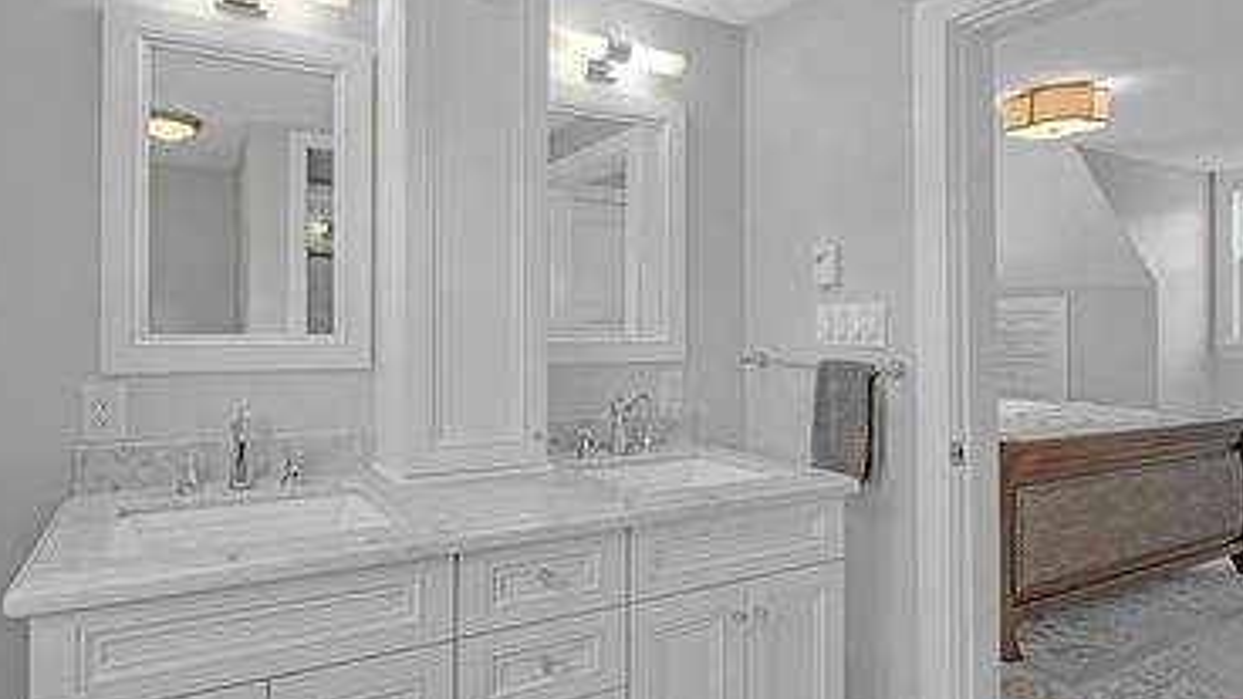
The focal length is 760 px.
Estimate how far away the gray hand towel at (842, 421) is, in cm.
215.2
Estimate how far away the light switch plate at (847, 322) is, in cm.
222.3
